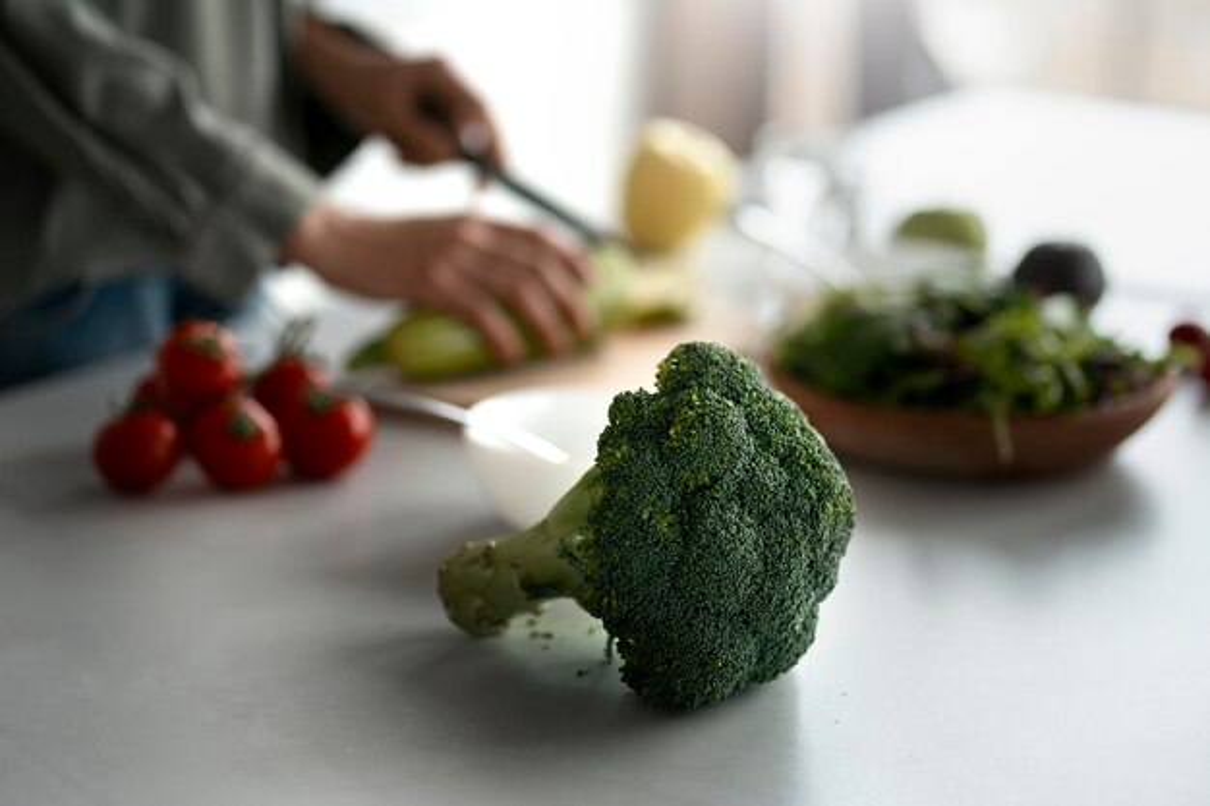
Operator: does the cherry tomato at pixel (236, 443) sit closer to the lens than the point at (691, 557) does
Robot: nope
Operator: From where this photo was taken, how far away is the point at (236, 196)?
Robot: 1.51m
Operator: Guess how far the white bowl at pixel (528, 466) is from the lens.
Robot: 1.28m
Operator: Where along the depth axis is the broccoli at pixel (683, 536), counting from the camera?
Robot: 1.12m
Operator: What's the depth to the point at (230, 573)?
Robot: 1.28m
